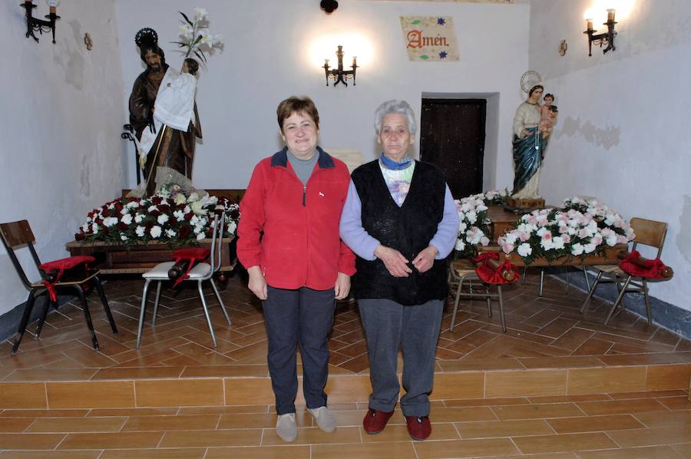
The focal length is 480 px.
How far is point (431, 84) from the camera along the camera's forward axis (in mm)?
6652

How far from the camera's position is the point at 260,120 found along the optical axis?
21.6 ft

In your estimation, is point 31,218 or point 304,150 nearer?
point 304,150

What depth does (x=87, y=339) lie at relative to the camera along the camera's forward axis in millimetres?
3547

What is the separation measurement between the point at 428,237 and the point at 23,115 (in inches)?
142

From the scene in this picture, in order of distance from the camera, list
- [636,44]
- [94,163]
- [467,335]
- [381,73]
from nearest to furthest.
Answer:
1. [467,335]
2. [636,44]
3. [94,163]
4. [381,73]

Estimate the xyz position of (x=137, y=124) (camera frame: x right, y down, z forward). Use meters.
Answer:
(-2.13, -1.07, 4.94)

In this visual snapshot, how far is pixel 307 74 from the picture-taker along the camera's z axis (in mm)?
6551

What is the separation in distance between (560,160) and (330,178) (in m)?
4.30

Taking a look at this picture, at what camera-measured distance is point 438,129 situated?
276 inches

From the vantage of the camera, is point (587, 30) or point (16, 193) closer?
point (16, 193)

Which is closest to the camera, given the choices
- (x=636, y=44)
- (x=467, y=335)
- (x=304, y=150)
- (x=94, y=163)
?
(x=304, y=150)

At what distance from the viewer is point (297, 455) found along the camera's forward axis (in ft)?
7.91

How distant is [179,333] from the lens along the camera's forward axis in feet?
12.0

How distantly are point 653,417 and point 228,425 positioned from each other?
2.42 m

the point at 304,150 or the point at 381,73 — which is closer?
the point at 304,150

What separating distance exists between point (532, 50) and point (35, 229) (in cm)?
620

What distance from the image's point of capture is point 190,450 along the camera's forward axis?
96.8 inches

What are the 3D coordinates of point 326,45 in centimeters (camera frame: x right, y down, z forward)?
(-25, -247, 649)

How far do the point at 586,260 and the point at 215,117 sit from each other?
15.9 ft

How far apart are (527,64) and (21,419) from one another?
6739 millimetres

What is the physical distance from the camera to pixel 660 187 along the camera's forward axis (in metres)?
4.02

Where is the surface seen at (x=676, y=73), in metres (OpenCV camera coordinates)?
(2.61, -1.23, 3.81)
